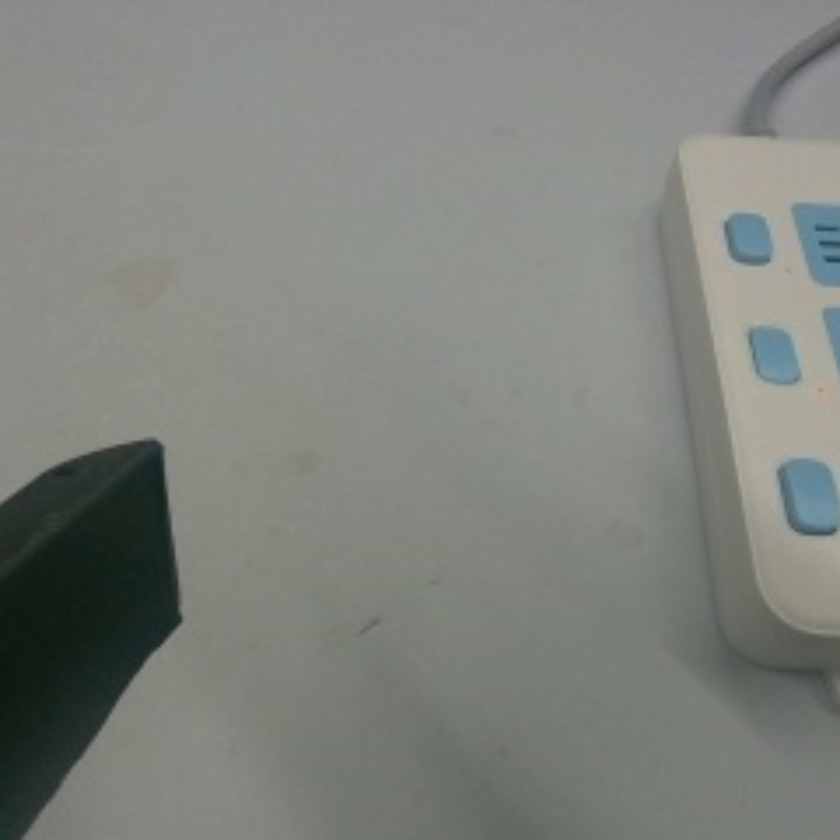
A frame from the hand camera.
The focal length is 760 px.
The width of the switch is 1.3 cm.
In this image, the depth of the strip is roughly 19.5 cm.
